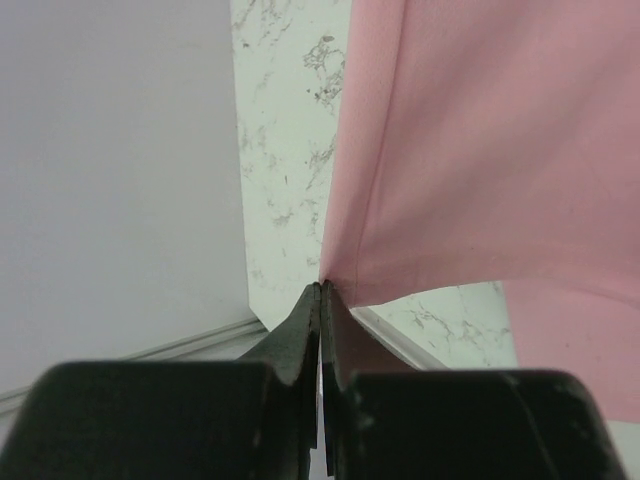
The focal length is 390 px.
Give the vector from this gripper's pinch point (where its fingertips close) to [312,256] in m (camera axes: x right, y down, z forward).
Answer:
(-0.015, 0.000, 0.345)

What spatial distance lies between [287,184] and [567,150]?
0.350 m

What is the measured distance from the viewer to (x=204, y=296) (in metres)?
0.698

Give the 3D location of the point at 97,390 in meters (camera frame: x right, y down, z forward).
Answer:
(-0.019, 0.013, 0.033)

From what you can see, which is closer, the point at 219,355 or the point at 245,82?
the point at 245,82

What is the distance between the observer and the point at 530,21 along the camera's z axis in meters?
0.215

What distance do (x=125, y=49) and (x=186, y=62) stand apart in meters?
0.079

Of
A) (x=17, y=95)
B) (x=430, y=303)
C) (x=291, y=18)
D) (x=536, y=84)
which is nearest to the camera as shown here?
(x=536, y=84)

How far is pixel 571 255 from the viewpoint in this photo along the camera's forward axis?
0.224 metres

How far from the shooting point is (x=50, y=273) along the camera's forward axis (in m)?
0.548

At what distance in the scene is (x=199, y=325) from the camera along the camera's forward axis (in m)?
0.712

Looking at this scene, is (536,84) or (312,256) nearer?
(536,84)

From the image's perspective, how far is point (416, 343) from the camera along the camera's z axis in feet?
1.159

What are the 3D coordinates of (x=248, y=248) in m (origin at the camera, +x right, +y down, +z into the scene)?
(-0.137, 0.013, 0.697)

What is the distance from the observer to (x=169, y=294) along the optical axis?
66.0 centimetres

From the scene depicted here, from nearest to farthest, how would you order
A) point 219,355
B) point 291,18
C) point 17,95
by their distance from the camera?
point 291,18, point 17,95, point 219,355

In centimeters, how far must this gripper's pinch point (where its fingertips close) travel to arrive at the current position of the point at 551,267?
16.0

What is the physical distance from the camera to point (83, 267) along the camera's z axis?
0.570 meters

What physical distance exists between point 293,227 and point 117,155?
0.889ft

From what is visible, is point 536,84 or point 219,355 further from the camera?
point 219,355

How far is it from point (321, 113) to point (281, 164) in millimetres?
123

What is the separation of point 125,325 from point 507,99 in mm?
633

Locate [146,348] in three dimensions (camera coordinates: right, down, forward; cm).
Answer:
(-30.7, 18.4, 66.8)

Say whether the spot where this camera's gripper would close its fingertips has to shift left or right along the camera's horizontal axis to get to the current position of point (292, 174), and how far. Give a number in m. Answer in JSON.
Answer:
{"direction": "left", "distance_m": 0.040}

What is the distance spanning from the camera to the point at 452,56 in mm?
225

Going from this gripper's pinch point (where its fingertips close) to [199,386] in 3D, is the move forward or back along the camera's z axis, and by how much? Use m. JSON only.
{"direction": "back", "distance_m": 0.117}

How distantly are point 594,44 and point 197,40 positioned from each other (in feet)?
1.691
